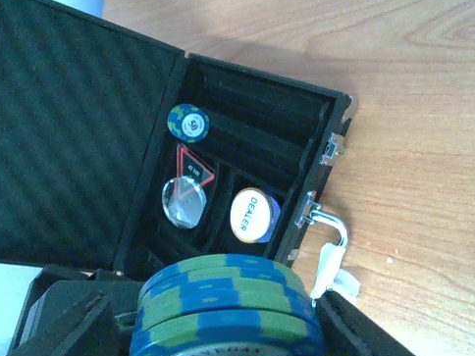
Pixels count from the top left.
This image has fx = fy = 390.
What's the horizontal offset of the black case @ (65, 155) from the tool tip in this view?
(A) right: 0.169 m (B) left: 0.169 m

(B) left: 0.169 m

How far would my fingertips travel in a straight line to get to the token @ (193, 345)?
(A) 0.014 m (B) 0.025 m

(B) 0.025 m

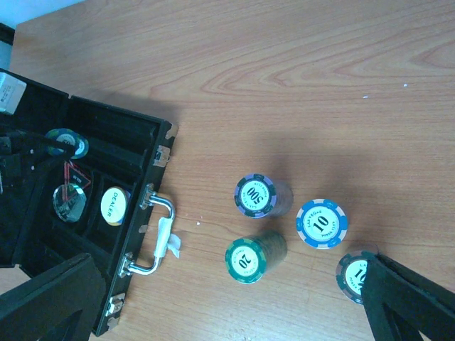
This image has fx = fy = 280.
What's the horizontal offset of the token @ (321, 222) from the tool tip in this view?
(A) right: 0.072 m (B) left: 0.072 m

(A) right: 0.072 m

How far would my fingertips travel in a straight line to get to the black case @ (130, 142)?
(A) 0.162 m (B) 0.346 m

(B) 0.346 m

